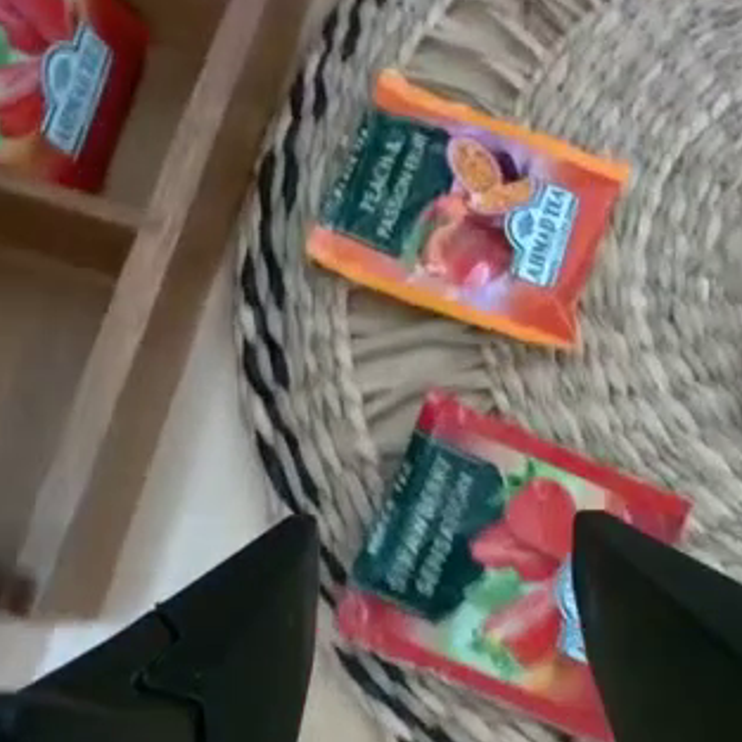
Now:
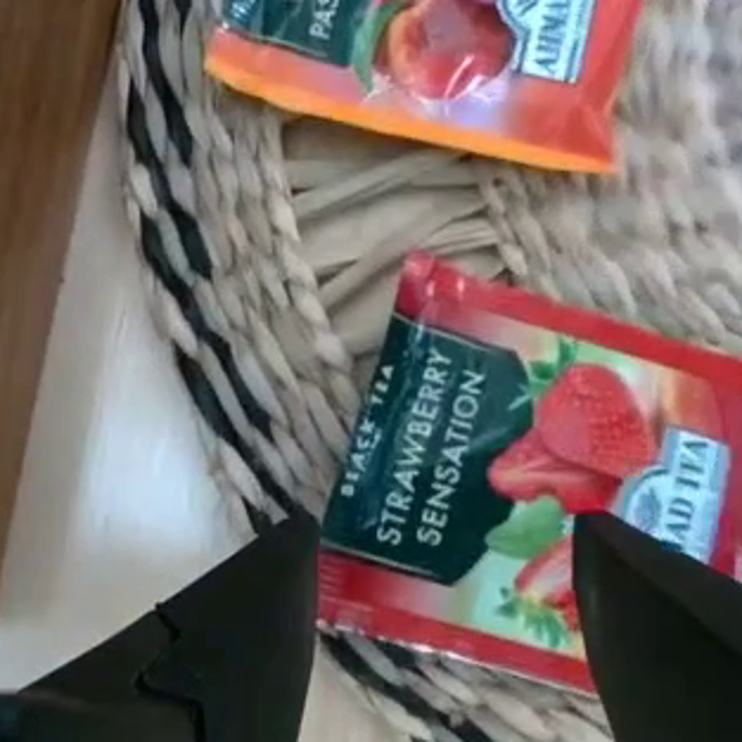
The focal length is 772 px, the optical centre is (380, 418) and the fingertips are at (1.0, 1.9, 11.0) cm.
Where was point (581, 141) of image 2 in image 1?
[553, 325]
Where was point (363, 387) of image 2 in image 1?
[388, 478]
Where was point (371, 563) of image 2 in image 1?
[384, 603]
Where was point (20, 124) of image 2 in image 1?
[180, 276]
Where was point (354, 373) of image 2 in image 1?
[381, 468]
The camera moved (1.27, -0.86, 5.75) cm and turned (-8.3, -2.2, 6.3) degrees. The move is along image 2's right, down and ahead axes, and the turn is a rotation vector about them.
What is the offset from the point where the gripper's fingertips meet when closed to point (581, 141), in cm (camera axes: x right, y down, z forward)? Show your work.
Match in image 1: (553, 325)
Lens distortion: small
Without the rotation = (553, 325) rotated by (8.3, 2.2, -6.3) degrees = (572, 186)
Shift in y = 186 - 141 = 45 px
Pixels from centre = 186 - 418 = -232 px
Depth = (focal length · move down - pixels from centre · move ahead) / shift = (772 · (-0.86) - (-232) · 5.75) / 45 = (-663.92 - (-1334)) / 45 = 670.08 / 45 = 14.9 cm
Right of the camera = (x - centre x) · depth / focal length = (581 - 380) · 14.9 / 772 = 3.9 cm
Down from the camera = (y - centre y) · depth / focal length = (141 - 418) · 14.9 / 772 = -5.3 cm
Offset = (right, down, depth) - fingertips = (3.9, -5.3, 14.9) - (1.0, 1.9, 11.0) = (2.9, -7.2, 3.9) cm
Between the fingers? no
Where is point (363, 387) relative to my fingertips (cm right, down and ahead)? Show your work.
Match in image 1: (388, 478)
Lens distortion: small
Without the rotation = (388, 478) rotated by (8.3, 2.2, -6.3) degrees = (418, 363)
Shift in x = 418 - 363 = 55 px
Pixels from centre = 418 - 380 = 38 px
Depth = (focal length · move right - pixels from centre · move ahead) / shift = (772 · 1.27 - 38 · 5.75) / 55 = (980.44 - 218.5) / 55 = 761.94 / 55 = 13.9 cm
Right of the camera = (x - centre x) · depth / focal length = (363 - 380) · 13.9 / 772 = -0.3 cm
Down from the camera = (y - centre y) · depth / focal length = (387 - 418) · 13.9 / 772 = -0.6 cm
Offset = (right, down, depth) - fingertips = (-0.3, -0.6, 13.9) - (1.0, 1.9, 11.0) = (-1.3, -2.5, 2.9) cm
Between the fingers? no
